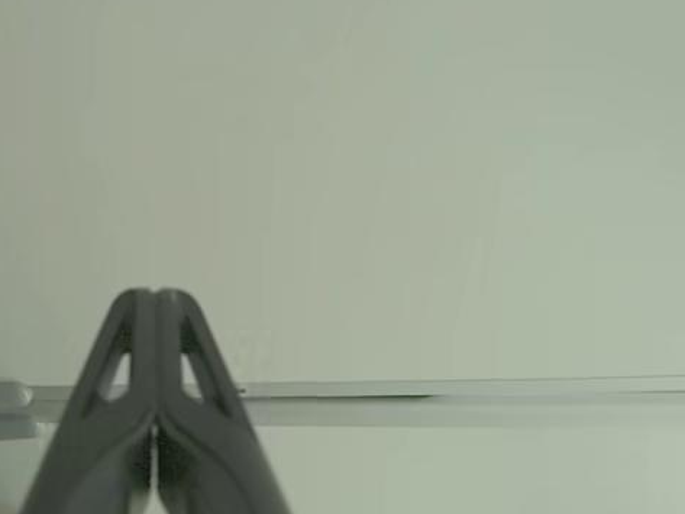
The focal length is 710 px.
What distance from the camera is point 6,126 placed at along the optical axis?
0.625 meters

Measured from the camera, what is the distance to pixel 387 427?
921mm

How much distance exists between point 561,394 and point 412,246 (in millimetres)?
291

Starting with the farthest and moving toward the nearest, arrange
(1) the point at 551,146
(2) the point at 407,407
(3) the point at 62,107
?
(2) the point at 407,407
(1) the point at 551,146
(3) the point at 62,107

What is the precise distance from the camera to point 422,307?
32.33 inches

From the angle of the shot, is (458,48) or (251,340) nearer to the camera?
(458,48)

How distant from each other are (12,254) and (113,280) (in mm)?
114

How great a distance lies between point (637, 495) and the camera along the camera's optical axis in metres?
1.055

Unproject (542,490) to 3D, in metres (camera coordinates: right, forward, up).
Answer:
(0.262, 1.022, -0.314)

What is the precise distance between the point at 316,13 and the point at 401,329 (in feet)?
1.196

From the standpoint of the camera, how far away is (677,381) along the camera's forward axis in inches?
36.72

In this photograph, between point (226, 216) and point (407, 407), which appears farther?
point (407, 407)

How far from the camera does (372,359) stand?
855 millimetres

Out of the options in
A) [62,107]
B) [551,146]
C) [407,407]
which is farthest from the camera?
[407,407]

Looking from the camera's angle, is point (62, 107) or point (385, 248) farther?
point (385, 248)

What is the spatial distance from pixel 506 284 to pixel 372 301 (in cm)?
13.7

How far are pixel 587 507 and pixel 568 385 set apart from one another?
0.248 metres

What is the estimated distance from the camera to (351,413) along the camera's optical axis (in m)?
0.897

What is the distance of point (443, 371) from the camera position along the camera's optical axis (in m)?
0.881

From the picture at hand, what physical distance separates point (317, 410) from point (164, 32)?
49.0cm

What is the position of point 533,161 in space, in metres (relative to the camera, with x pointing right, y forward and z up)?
(0.171, 0.740, 0.087)

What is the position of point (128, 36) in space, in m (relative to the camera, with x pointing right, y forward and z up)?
(-0.183, 0.607, 0.194)

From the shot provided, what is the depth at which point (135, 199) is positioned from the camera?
69.1 cm
